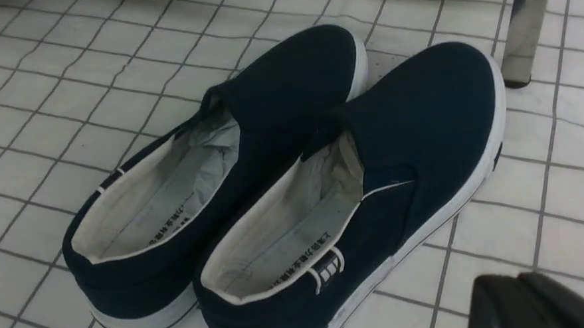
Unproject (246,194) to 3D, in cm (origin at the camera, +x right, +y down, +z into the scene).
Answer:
(-2.6, 1.8, 34.8)

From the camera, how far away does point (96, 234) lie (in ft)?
1.107

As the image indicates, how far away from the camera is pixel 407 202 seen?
13.56 inches

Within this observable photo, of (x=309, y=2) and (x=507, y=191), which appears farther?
(x=309, y=2)

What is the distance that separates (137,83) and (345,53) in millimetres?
184

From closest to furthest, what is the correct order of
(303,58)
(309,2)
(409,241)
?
(409,241), (303,58), (309,2)

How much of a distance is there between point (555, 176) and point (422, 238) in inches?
4.05

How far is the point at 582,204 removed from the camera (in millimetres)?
381

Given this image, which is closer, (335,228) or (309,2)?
(335,228)

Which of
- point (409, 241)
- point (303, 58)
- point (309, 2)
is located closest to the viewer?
point (409, 241)

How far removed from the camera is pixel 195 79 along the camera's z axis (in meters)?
0.495

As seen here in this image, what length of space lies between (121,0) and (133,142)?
0.607ft

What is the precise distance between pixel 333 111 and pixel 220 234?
0.090 meters

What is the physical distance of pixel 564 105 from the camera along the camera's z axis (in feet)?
1.427

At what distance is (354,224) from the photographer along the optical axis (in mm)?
318

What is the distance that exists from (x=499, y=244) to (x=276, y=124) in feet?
0.500

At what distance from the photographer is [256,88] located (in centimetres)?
36.0

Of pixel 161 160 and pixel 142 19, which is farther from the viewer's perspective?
pixel 142 19

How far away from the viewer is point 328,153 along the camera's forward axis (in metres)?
0.365

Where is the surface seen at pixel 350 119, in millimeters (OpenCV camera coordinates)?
(31, -24, 326)

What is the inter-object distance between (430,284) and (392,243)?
0.133 ft

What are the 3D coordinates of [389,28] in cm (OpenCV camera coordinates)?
(7.9, -11.1, 50.3)

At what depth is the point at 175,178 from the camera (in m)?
0.387
